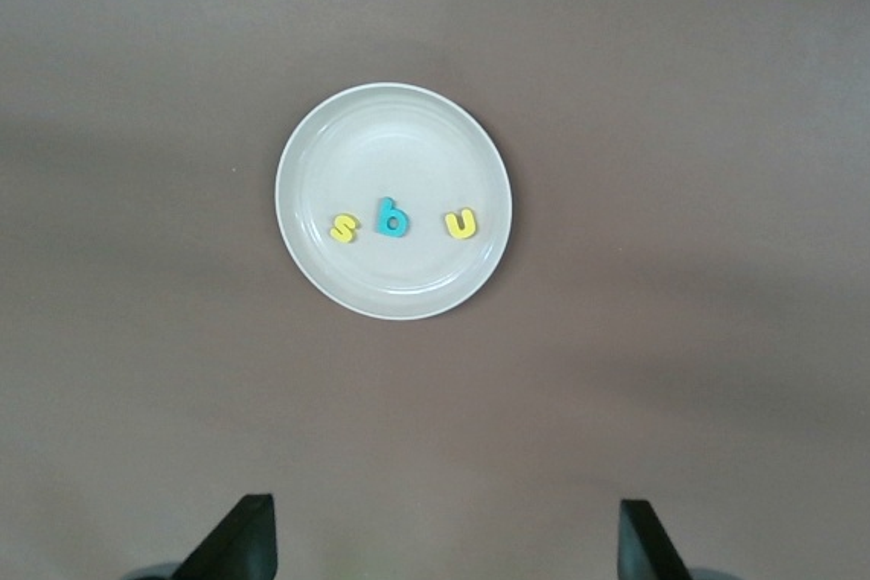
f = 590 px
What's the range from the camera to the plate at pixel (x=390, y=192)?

50.9 centimetres

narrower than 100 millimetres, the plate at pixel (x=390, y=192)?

no

